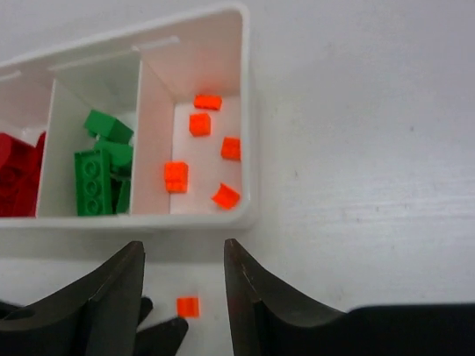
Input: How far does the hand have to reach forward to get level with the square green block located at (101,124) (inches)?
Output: Roughly 6.7 in ahead of the tips.
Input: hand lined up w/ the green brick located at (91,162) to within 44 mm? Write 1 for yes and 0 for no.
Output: 0
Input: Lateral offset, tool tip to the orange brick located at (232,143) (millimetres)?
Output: Looks like 36 mm to the right.
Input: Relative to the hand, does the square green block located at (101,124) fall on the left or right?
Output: Pretty sure it's left.
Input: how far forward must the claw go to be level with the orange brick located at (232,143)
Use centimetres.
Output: Roughly 13.9 cm.
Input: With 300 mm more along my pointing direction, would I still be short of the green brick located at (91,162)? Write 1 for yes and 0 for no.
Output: 0
